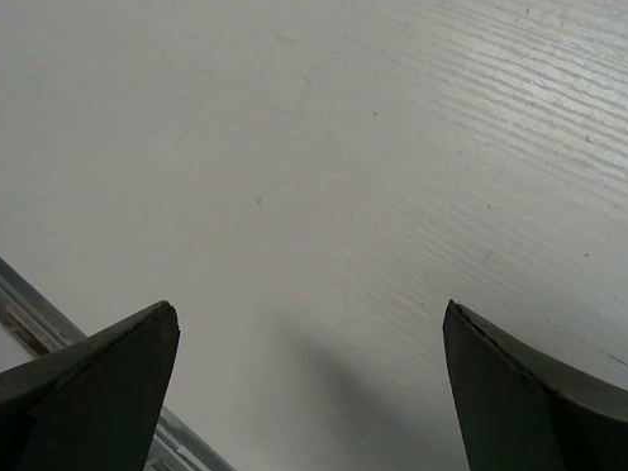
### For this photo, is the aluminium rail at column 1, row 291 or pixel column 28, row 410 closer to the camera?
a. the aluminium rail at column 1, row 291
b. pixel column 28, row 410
b

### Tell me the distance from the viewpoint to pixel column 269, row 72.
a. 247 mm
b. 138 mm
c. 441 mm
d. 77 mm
a

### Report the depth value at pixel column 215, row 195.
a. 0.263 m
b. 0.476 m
a

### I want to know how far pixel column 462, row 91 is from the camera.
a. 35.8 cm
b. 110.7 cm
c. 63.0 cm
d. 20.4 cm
d

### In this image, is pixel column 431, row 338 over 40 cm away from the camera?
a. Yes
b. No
b

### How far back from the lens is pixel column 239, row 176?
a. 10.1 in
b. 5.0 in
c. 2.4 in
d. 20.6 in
a

